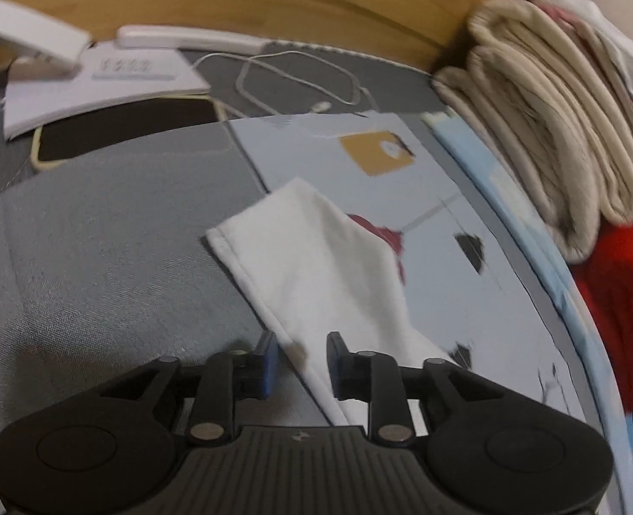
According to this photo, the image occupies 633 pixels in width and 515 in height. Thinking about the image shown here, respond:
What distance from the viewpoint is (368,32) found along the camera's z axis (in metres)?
0.50

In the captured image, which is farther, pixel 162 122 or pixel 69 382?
pixel 162 122

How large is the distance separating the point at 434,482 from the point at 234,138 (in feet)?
0.95

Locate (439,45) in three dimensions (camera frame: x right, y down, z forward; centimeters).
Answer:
(31.9, -53.8, 64.1)

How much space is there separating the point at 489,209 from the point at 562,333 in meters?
0.28

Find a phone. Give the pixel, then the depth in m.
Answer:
(126, 129), 0.214 m

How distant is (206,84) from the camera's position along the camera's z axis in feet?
0.91

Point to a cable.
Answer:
[303, 77]

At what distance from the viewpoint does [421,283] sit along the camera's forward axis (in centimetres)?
30.3

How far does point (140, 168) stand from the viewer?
0.687 feet

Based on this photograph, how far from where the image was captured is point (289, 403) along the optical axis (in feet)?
0.62

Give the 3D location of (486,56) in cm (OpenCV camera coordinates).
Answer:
(39.9, -46.5, 55.9)

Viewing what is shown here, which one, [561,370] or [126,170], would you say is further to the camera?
[561,370]

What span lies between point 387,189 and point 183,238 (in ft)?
0.76

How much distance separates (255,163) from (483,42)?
0.70 meters

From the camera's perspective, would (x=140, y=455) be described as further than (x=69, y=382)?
No

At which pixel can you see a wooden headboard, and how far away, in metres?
[268, 4], 0.339 metres

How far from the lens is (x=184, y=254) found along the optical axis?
7.91 inches

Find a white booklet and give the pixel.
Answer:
(110, 81)

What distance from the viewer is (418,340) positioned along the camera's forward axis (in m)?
0.24

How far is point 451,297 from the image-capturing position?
318 mm
